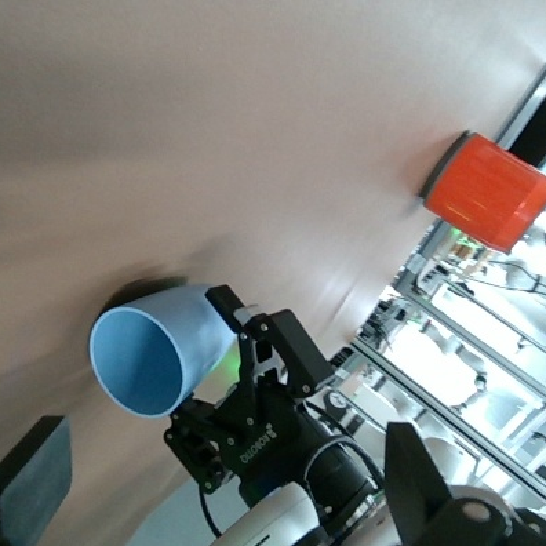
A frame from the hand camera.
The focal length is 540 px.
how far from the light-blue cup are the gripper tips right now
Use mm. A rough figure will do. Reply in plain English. Around 261 millimeters to the light-blue cup.
